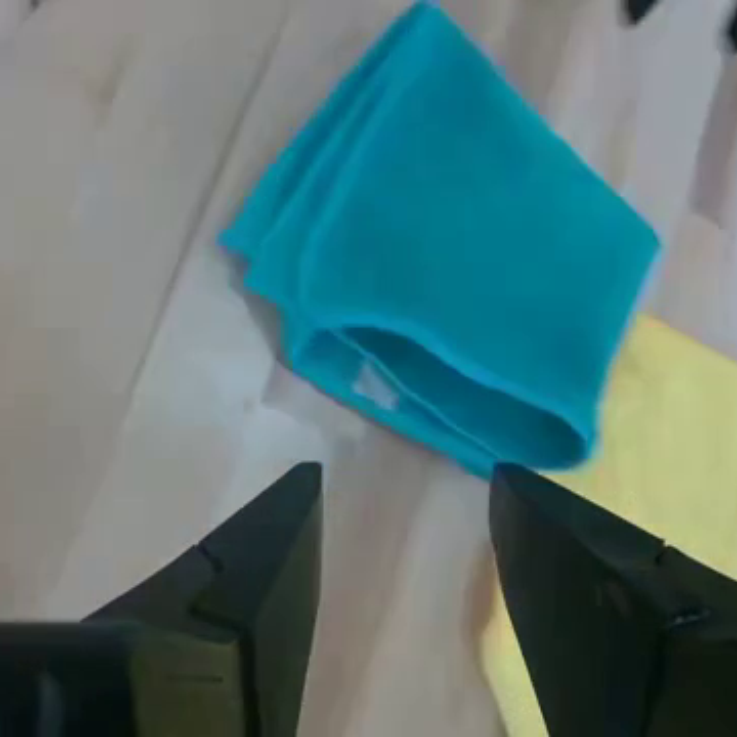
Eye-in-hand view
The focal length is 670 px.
What's the camera depth reading for the teal towel at pixel (x=439, y=242) in cm? Use a full sentence. Answer: By my estimate, the teal towel at pixel (x=439, y=242) is 26.3 cm from the camera.
Is the teal towel at pixel (x=439, y=242)'s width bigger than 37 cm? (yes/no) Answer: No
what depth is the yellow towel at pixel (x=731, y=467) at
Answer in cm. Use a full sentence. Answer: Looking through the camera, the yellow towel at pixel (x=731, y=467) is about 35.3 cm away.
